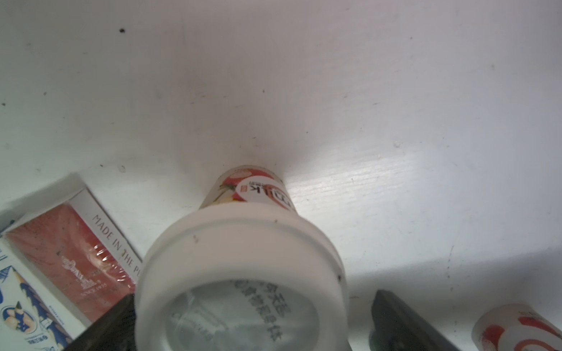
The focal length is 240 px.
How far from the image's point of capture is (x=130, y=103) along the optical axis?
0.374ft

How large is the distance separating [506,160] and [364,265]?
9.6 centimetres

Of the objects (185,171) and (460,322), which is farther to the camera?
(460,322)

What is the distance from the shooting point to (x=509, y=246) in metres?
0.170

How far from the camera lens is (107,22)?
0.100 m

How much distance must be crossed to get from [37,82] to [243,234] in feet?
0.424

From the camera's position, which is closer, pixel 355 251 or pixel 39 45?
pixel 39 45

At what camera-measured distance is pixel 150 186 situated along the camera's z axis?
133 mm

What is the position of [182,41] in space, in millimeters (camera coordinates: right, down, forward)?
(-46, -58, 106)

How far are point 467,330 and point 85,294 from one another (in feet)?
0.890

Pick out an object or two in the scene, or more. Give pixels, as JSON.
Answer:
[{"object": "yogurt cup", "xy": [240, 290]}]

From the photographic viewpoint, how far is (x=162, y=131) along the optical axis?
12.1 cm

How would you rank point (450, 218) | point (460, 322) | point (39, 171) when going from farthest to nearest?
point (460, 322)
point (450, 218)
point (39, 171)

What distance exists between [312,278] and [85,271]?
0.141m

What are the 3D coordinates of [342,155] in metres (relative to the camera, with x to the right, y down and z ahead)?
(0.033, -0.010, 0.135)

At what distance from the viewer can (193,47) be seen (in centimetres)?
10.7

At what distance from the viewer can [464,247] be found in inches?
6.57

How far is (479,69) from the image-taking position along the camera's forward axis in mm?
123
